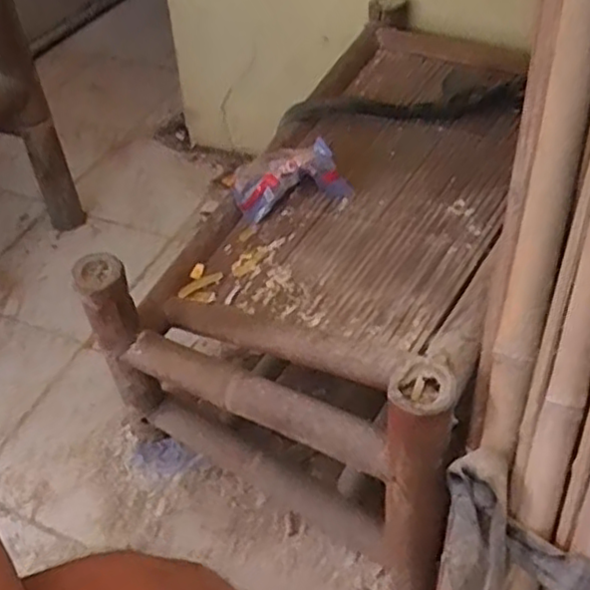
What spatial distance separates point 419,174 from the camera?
3.047 ft

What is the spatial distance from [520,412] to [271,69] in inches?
36.56

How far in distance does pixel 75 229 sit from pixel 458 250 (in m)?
0.88

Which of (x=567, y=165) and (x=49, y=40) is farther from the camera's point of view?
(x=49, y=40)

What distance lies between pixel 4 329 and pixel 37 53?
886 mm

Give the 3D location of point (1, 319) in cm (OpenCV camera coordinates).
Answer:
(-52.9, 4.4, 127.2)

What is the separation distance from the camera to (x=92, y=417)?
1142 mm

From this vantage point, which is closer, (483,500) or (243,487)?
(483,500)

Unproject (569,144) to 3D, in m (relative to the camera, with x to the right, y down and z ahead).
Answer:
(0.235, -0.130, 0.614)

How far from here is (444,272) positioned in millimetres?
801

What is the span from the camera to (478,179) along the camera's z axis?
2.913ft

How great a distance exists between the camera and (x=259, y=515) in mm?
1004

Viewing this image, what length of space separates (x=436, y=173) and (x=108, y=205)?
0.79m

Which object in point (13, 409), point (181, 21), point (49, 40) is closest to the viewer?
point (13, 409)

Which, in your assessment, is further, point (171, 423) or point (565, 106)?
point (171, 423)

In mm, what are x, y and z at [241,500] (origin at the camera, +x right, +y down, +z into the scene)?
(-76, 293, 1018)

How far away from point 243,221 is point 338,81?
31.0cm

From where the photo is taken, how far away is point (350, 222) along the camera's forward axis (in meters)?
0.89

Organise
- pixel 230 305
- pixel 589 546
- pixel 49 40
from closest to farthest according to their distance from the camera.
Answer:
pixel 589 546 < pixel 230 305 < pixel 49 40

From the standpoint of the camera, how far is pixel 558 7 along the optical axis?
1.993ft

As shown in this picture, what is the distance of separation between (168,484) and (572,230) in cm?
69.9

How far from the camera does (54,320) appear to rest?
4.242 ft

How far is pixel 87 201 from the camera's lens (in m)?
1.47
